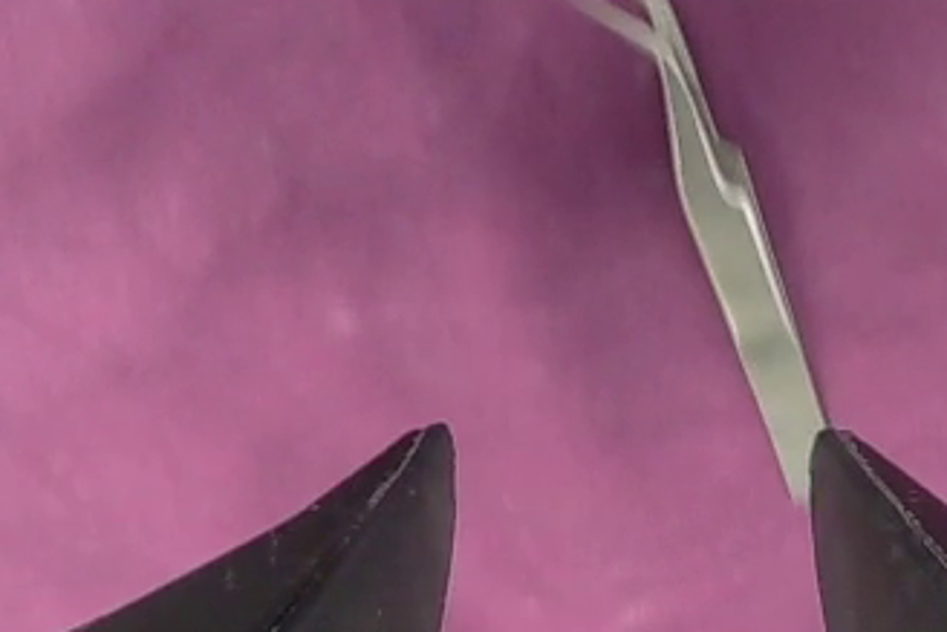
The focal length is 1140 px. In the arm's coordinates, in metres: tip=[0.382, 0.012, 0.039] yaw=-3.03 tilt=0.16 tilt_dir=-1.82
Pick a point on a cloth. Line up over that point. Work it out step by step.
Cloth: pixel (166, 142)
Going straight down, the gripper lands at: (621, 324)
Offset right in the image ≈ -0.058 m
Offset up in the image ≈ 0.035 m
Image right, in the arm's axes = (cos(yaw), sin(yaw)) = (cos(-3.03), sin(-3.03)) = (-0.994, -0.111)
Image up, in the arm's axes = (-sin(yaw), cos(yaw)) = (0.111, -0.994)
Move = offset right · image right + offset up · image up = -0.058 · (-0.994, -0.111) + 0.035 · (0.111, -0.994) = (0.062, -0.028) m
New position = tip + move = (0.382, 0.012) + (0.062, -0.028) = (0.444, -0.016) m
Distance to move = √(0.062² + (-0.028)²) = 0.068 m
Lined up to begin with (within 0.02 m)? 0.068 ≥ 0.02, so no
